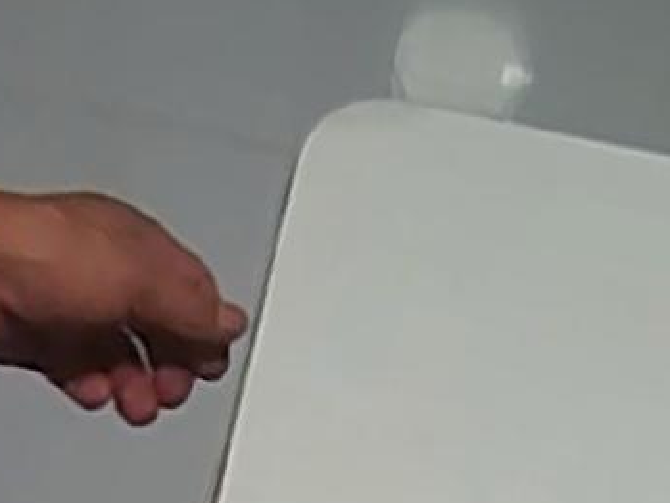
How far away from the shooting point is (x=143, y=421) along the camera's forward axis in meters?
0.606

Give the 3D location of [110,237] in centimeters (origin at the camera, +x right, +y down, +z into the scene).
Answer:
(-8.8, -0.6, 56.3)

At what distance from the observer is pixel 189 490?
611 millimetres

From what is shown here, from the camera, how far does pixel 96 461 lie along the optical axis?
61.9 centimetres

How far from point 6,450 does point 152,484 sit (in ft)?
0.225

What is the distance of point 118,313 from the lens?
562mm

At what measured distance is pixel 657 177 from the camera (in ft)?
1.461

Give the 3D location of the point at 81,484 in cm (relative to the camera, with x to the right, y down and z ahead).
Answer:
(-11.1, 10.2, 62.1)

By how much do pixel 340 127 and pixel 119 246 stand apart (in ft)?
0.509

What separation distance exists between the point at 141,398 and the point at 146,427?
0.044 feet

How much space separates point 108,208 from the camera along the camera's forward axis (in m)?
0.585

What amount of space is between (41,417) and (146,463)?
0.171 feet

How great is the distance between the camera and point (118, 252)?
0.559 metres

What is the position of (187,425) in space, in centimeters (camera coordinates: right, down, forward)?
(-6.4, 7.5, 61.4)

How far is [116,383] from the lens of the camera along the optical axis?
1.978ft

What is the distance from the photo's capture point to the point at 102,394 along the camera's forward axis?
0.604m
